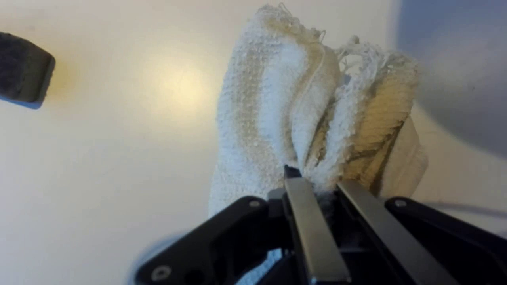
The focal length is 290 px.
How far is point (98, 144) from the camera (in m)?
0.266
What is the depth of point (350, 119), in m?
0.125
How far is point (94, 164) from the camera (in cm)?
26.6
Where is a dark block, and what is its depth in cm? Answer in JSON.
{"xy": [24, 69], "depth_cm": 25.2}
